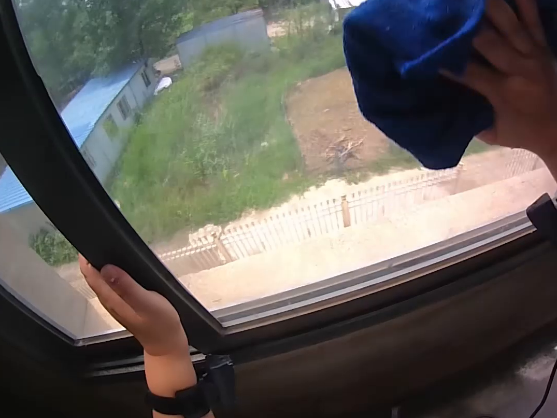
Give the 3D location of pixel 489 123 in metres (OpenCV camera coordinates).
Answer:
(0.144, -0.062, 0.182)

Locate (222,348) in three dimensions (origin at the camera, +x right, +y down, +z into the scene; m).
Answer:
(-0.089, 0.199, 0.430)

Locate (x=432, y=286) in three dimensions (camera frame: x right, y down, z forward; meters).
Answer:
(0.213, 0.112, 0.402)

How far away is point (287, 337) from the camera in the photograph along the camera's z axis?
1.391ft

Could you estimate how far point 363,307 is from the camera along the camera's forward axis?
406 millimetres

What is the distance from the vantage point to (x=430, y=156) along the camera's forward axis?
0.19 m

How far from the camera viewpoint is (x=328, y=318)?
0.41 m

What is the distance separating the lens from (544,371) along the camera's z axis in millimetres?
1007

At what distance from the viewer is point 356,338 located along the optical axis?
479mm

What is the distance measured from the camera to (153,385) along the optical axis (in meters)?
0.29

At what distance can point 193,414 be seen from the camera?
0.28 m

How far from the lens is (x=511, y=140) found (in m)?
0.19
